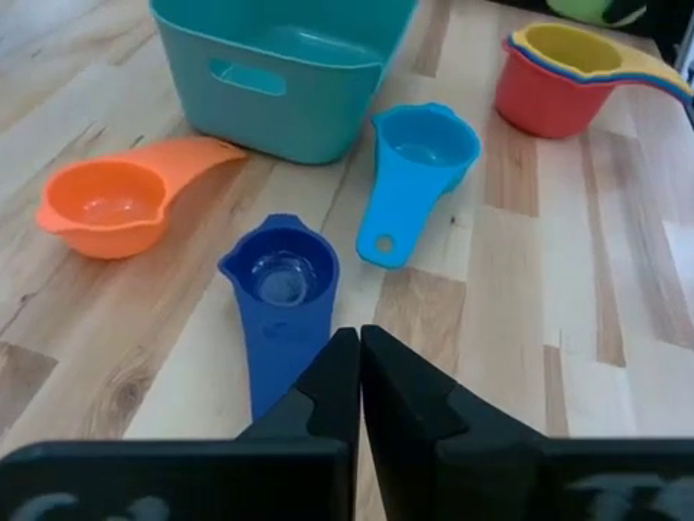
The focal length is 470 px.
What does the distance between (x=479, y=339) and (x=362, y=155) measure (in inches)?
6.06

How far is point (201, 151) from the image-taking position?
0.931ft

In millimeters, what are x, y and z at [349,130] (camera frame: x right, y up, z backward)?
(1, 81, -297)

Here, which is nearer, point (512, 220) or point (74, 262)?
point (74, 262)

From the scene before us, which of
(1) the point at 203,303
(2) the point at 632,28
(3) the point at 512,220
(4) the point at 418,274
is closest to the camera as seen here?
(1) the point at 203,303

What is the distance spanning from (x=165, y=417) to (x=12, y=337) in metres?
0.084

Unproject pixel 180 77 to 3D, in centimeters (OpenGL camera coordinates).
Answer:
(-10.3, 11.2, -28.1)

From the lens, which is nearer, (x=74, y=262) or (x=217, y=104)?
(x=74, y=262)

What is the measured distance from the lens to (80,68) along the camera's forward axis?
351mm

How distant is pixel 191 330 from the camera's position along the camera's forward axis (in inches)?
8.79

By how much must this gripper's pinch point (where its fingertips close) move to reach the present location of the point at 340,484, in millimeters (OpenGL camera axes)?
(-3, 3, 74)

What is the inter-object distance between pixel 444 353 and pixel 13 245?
0.234m

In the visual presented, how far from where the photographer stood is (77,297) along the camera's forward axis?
0.224 meters

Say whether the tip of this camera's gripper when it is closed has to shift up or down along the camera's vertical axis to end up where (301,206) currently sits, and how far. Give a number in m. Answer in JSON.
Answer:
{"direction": "up", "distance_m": 0.054}

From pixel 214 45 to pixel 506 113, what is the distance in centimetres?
24.0

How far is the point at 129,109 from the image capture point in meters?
0.327

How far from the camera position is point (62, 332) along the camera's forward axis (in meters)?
0.211

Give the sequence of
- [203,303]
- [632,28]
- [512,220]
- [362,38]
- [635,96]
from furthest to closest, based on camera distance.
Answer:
[632,28], [635,96], [362,38], [512,220], [203,303]

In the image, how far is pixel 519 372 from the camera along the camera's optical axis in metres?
0.239

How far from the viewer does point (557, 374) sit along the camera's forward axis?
0.795 feet

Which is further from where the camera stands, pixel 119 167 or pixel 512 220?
pixel 512 220

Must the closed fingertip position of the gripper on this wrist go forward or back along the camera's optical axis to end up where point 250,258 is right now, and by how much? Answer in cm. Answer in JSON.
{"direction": "forward", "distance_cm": 12.8}

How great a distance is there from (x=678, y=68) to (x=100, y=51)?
556 millimetres

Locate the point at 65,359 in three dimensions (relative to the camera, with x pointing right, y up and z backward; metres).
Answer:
(-0.128, -0.045, -0.203)

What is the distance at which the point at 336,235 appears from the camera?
0.280 meters

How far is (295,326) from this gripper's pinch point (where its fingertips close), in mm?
104

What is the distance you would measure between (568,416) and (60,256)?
26.9 centimetres
